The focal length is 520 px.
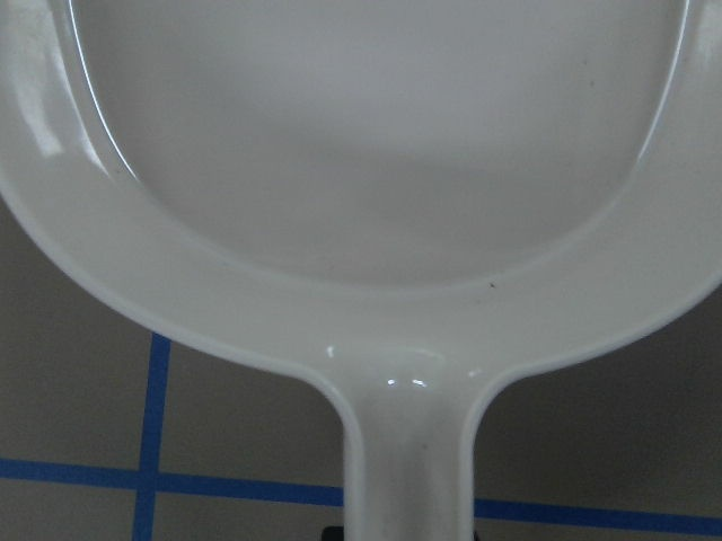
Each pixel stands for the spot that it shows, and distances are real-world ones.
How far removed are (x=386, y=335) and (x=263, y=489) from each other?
6.11 inches

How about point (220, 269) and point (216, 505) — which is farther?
point (216, 505)

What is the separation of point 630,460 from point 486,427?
0.271 ft

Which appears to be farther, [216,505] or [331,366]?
[216,505]

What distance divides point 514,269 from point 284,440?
0.545 ft

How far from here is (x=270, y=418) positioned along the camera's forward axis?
284 millimetres

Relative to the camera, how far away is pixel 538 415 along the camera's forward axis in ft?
0.950

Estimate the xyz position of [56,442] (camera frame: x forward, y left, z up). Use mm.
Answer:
(279, 163, -90)

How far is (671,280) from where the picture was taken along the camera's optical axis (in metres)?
0.172

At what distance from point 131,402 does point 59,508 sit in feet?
0.223

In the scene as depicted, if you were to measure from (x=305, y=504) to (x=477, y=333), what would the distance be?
16.4 cm

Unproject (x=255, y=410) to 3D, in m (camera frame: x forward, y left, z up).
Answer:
(0.284, 0.057, -0.074)

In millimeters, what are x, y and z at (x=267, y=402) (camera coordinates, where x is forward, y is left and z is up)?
(284, 51, -70)

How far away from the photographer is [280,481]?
0.930ft

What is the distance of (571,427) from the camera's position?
11.42 inches

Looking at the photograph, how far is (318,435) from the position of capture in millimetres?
285

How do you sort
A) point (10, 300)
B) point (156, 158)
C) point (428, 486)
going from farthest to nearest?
point (10, 300) → point (156, 158) → point (428, 486)

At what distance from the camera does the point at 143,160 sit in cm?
17.7

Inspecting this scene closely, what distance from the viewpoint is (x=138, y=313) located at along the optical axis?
0.515 feet

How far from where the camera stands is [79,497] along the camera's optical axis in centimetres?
27.9

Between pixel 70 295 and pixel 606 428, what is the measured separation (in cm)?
30.2

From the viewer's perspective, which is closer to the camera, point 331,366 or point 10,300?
point 331,366

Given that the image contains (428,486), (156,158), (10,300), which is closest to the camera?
(428,486)
